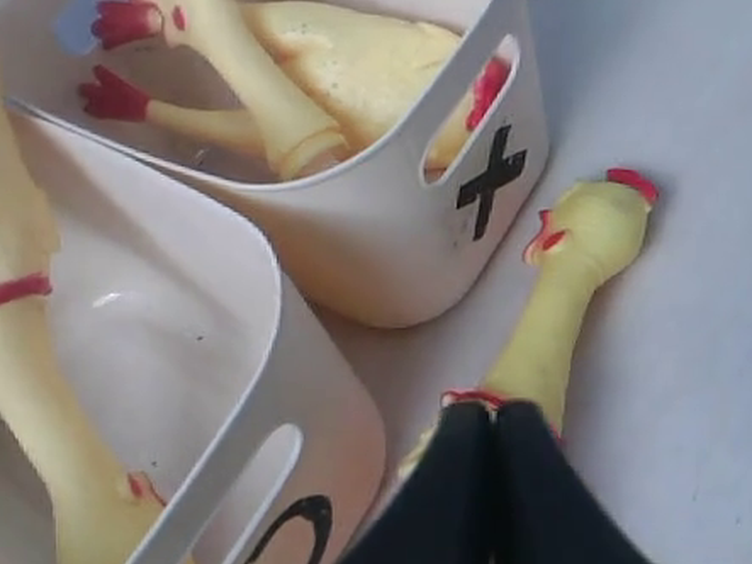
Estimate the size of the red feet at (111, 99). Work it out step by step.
Real size ≈ 3.6 cm
Opposite edges: (87, 84), (142, 119)
Apparent size = √((142 - 87)² + (119 - 84)²) = 65 px
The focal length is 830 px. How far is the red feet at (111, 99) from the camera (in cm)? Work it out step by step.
Depth = focal length × real size / apparent size = 830 × 3.6 / 65 = 46.0 cm
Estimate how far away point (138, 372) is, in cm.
44.4
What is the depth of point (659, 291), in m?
0.406
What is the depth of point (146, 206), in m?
0.358
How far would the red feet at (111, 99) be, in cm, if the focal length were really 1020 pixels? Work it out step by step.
Depth = focal length × real size / apparent size = 1020 × 3.6 / 65 = 56.5 cm
